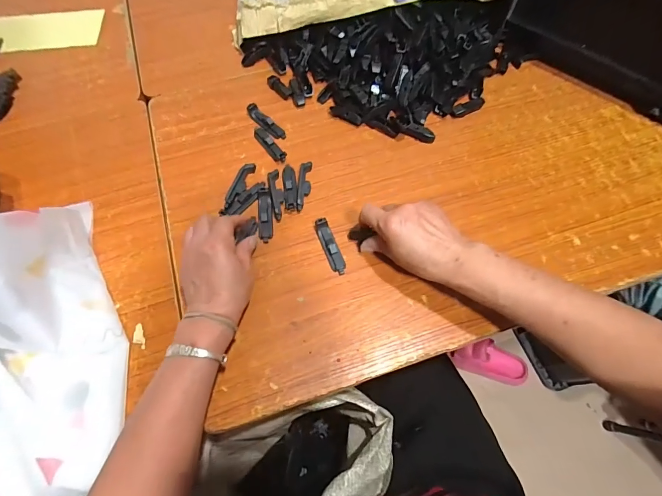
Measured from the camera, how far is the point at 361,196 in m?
0.492

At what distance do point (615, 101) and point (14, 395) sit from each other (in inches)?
34.24

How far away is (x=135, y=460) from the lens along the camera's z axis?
0.286 meters

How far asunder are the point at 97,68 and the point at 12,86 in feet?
0.420

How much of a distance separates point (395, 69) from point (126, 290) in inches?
18.88

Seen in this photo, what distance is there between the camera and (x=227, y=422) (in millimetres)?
376

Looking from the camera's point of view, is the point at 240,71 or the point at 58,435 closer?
the point at 58,435

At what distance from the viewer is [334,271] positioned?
445 mm

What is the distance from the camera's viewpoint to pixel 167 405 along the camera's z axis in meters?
0.312

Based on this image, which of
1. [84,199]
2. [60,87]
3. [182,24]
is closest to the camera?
[84,199]

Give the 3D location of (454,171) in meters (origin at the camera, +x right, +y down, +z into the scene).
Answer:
(0.174, -0.108, 0.509)

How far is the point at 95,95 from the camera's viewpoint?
57.3 centimetres

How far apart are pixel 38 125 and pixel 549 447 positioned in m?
1.266

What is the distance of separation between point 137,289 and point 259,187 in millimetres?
199

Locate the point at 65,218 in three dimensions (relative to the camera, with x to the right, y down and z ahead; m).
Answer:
(-0.309, -0.034, 0.422)

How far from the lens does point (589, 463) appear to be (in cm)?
84.6

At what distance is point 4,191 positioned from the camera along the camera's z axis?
494 mm

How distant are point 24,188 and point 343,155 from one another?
1.465 ft

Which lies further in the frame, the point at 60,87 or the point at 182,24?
the point at 182,24

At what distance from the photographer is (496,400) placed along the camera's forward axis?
1002 mm

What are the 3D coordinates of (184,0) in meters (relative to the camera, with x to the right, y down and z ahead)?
(-0.269, -0.456, 0.667)

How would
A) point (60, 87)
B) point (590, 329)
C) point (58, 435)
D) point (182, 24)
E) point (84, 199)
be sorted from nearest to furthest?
point (590, 329), point (58, 435), point (84, 199), point (60, 87), point (182, 24)

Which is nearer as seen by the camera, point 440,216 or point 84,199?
point 440,216
